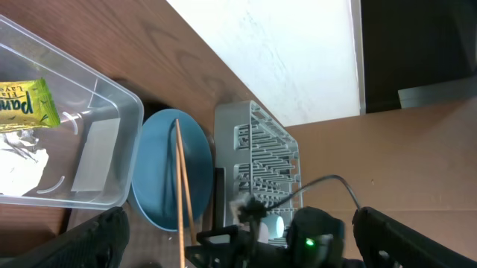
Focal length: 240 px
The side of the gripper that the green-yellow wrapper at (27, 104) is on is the left.
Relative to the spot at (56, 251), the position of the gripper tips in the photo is higher.
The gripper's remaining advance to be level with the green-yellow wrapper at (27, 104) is 147 millimeters.
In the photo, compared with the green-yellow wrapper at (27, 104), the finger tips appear lower.
